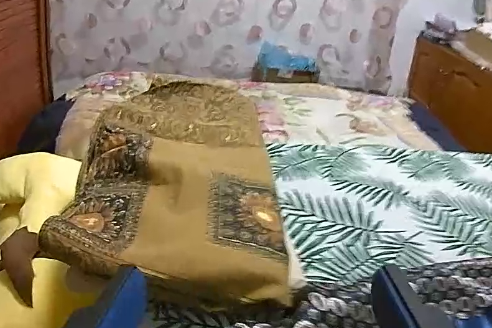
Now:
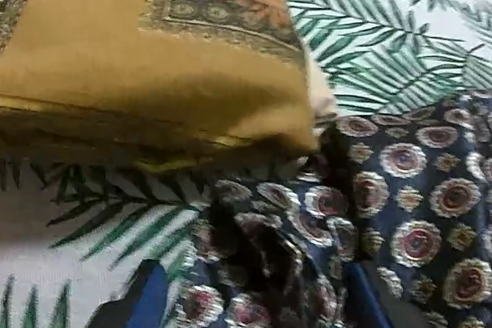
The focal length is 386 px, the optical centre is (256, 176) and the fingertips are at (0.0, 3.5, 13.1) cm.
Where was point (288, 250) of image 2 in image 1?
out of view
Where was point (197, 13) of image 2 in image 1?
[234, 235]
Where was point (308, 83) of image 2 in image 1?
[289, 273]
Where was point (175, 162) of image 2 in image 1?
[218, 307]
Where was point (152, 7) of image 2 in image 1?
[212, 229]
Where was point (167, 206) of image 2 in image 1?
out of view
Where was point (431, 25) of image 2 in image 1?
[383, 222]
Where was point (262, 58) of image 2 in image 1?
[265, 260]
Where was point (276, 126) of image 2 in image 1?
[270, 294]
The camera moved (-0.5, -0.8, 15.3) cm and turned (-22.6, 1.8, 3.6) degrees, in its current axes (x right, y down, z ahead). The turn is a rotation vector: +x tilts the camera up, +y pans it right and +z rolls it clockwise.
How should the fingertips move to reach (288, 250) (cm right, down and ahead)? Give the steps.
Same point in image 1: out of view, so can't triangulate
Depth by eye ≈ 12.2 cm
Right of the camera = (x − centre x) × depth ÷ focal length = (288 − 256) × 12.2 ÷ 386 = 1.0 cm
Down from the camera = (y − centre y) × depth ÷ focal length = (250 − 176) × 12.2 ÷ 386 = 2.3 cm
From the fingertips = (right, down, depth) − fingertips = (1.0, 2.3, 12.2) − (0.0, 3.5, 13.1) = (1.0, -1.2, -0.9) cm
Would closing now pinch that exact spot? maybe
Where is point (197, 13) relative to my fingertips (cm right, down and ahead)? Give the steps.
Same point in image 1: (234, 235)
Lens distortion: too large to triangulate
Depth by eye ≈ 14.0 cm
Right of the camera ≈ -2.3 cm
Down from the camera ≈ -6.4 cm
From the fingertips = (right, down, depth) − fingertips = (-2.3, -6.4, 14.0) − (0.0, 3.5, 13.1) = (-2.3, -9.9, 0.9) cm
Would closing now pinch that exact spot? no
